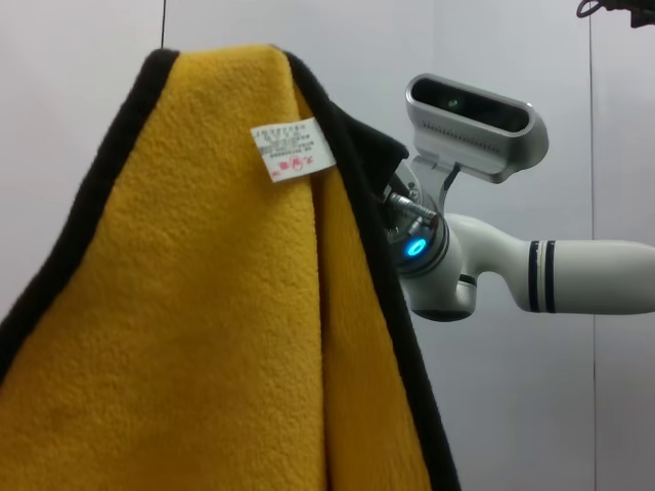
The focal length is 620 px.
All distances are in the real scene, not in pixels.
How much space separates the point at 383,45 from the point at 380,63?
0.086 ft

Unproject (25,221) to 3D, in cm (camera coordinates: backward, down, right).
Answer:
(-62.3, -2.7, -29.2)

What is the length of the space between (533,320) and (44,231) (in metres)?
0.601

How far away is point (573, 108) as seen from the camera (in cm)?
84.7

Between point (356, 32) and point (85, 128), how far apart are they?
1.206ft

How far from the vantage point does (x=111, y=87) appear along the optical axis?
724 mm

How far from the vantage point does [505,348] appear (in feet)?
2.679

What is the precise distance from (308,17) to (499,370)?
52.5cm

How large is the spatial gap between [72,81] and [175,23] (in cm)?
18.3

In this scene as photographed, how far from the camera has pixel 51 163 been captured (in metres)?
0.653

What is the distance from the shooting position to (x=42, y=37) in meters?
0.662

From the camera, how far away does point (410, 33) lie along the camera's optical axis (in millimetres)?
833

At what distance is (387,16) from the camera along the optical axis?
833 mm

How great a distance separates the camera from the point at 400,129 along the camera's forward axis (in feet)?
2.654

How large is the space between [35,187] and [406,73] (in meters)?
0.474

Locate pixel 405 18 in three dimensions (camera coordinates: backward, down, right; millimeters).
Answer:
(-835, -306, 113)

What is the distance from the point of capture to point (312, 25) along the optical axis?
2.700 ft

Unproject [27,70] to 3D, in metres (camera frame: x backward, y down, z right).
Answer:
(-0.645, -0.183, -0.300)
